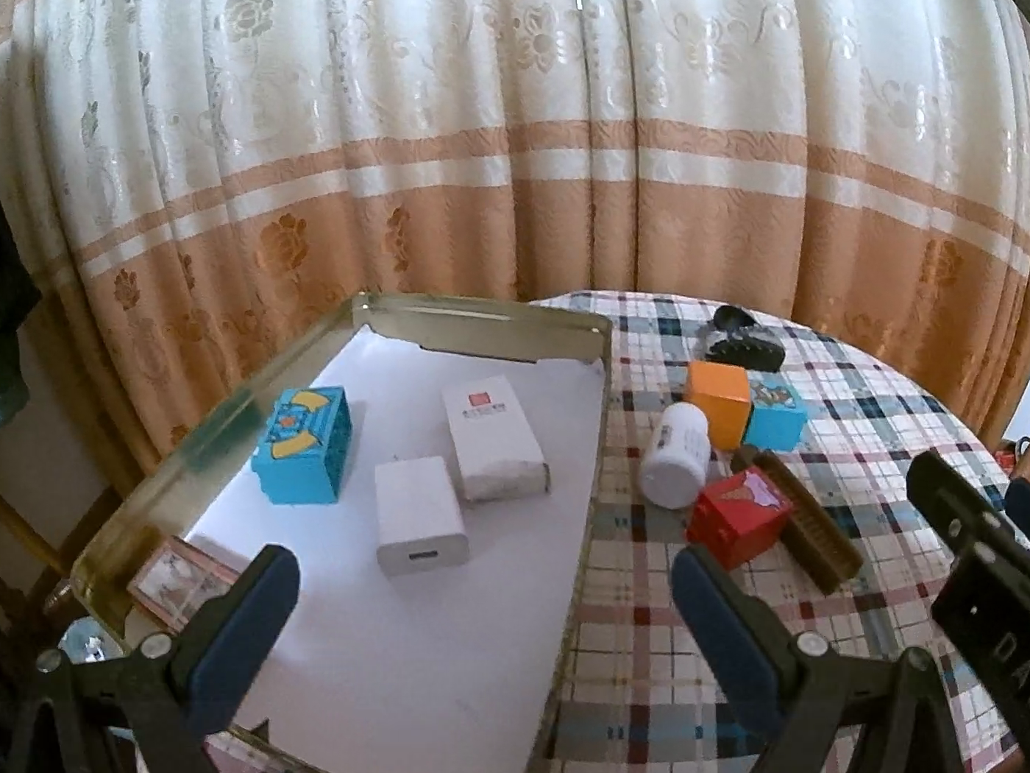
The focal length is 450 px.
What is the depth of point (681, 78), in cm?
30.9
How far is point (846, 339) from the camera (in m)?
0.483
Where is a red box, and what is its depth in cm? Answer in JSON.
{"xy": [740, 518], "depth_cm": 16.9}
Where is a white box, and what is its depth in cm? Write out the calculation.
Pixel: (494, 437)
Edge pixels: (453, 448), (532, 431)
Apparent span = √((532 - 453)² + (448 - 431)²) = 81 px
Actual span ≈ 4.0 cm
Distance = focal length × actual span / apparent span = 450 × 4.0 / 81 = 22.2 cm
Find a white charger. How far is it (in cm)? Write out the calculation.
Pixel: (420, 514)
Edge pixels: (377, 522), (459, 507)
Apparent span = √((459 - 377)² + (522 - 507)²) = 83 px
Actual span ≈ 3.6 cm
Distance = focal length × actual span / apparent span = 450 × 3.6 / 83 = 19.5 cm
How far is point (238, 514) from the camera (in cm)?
21.0
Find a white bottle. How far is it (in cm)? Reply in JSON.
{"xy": [674, 463], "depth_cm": 19.8}
